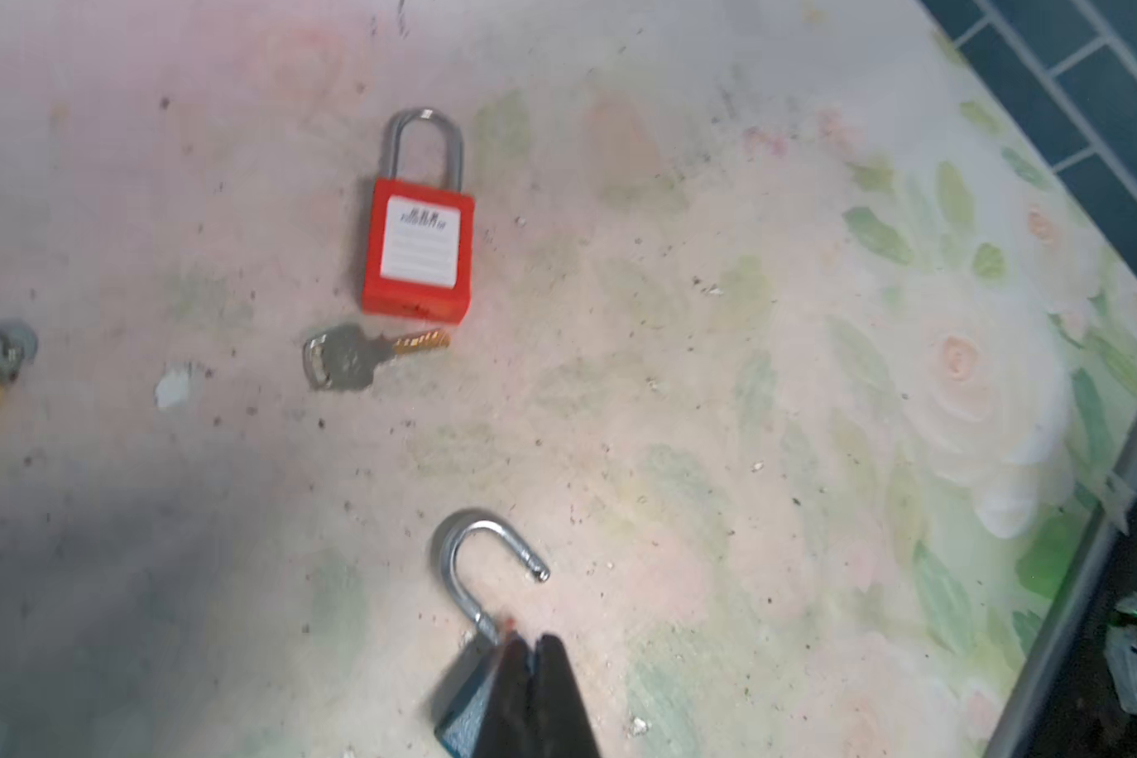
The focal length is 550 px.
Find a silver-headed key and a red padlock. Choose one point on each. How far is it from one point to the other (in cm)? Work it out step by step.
Silver-headed key: at (343, 354), depth ≈ 20.6 cm
Red padlock: at (420, 223), depth ≈ 21.0 cm
Gap across the image ≈ 5.3 cm
Depth gap = 21.0 - 20.6 = 0.4 cm
Total distance = √(gap across the image² + depth gap²) = √(5.3² + 0.4²) = 5.3 cm
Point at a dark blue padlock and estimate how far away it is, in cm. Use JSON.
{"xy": [464, 699], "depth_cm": 18.3}
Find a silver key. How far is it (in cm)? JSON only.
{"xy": [1, 344], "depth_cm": 17.5}
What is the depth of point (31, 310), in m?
0.181
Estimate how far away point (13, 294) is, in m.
0.181
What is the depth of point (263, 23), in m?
0.239
